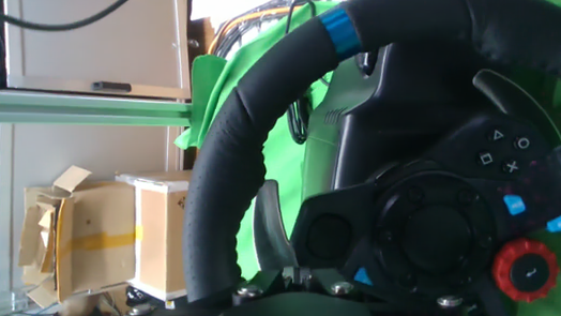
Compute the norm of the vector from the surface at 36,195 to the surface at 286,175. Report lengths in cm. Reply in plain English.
Approximately 143.6 centimetres.
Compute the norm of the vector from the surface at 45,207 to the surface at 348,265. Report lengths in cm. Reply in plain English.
Approximately 162.8 centimetres.
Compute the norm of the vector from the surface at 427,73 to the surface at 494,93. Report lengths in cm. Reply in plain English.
Approximately 4.3 centimetres.
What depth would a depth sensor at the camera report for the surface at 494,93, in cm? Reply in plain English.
Roughly 29.7 centimetres from the viewpoint.
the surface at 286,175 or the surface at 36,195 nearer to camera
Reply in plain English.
Going with the surface at 286,175.
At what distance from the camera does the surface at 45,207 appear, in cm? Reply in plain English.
Around 167.2 centimetres.
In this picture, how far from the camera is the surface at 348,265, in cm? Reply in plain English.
Looks like 27.1 centimetres.
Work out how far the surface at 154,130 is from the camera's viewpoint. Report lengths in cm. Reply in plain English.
About 210.0 centimetres from the camera.
